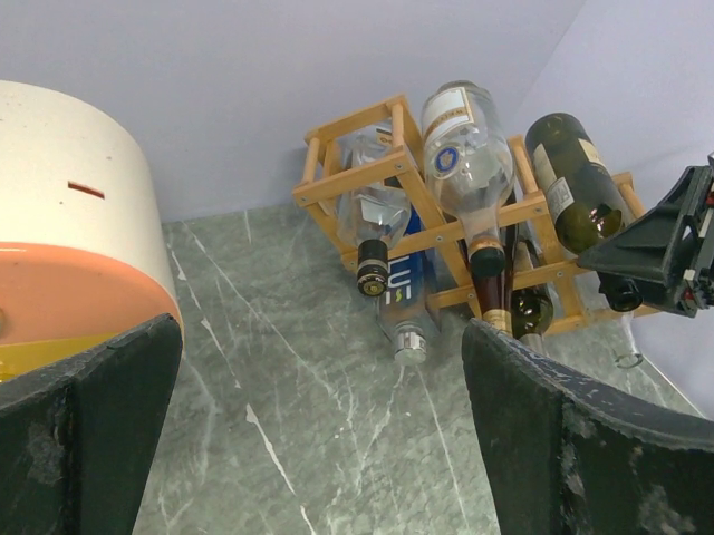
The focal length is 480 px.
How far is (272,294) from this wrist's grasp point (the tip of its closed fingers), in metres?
0.46

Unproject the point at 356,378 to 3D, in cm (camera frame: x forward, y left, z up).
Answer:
(56.0, 0.1, -12.9)

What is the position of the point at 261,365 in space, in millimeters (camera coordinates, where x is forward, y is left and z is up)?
(529, 106, -108)

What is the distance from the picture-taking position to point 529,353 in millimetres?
114

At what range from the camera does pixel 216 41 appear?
1.598ft

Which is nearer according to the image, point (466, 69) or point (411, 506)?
point (411, 506)

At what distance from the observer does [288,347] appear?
557mm

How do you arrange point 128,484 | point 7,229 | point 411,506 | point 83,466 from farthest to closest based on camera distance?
point 411,506, point 7,229, point 128,484, point 83,466

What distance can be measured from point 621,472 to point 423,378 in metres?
0.54

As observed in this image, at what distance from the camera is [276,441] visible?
477 mm

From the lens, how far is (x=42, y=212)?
0.862 ft

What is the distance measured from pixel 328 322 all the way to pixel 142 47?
359 mm

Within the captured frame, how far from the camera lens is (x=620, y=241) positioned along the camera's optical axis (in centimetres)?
43.8

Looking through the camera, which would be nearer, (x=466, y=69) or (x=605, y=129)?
(x=466, y=69)

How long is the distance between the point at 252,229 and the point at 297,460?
323mm

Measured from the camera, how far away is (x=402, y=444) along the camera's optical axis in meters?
0.52

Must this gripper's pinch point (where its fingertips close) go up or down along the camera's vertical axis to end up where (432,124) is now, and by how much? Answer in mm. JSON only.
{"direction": "up", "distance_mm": 170}

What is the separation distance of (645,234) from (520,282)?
16.8 centimetres

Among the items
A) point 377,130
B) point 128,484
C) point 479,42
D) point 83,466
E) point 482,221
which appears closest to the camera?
point 83,466

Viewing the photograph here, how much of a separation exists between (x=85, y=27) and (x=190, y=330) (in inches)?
12.16

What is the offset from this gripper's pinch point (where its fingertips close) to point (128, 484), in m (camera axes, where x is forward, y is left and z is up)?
(-0.038, 0.042, -0.033)

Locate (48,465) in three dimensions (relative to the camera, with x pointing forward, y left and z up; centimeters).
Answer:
(7.9, 5.3, -3.4)

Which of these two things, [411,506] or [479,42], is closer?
[411,506]

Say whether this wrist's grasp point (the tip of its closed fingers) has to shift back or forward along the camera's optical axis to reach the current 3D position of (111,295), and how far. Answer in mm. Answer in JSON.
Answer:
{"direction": "forward", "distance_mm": 136}

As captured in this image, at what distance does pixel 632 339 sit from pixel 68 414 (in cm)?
83.5

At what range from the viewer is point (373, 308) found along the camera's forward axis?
2.105ft

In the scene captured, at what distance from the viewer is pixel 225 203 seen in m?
0.66
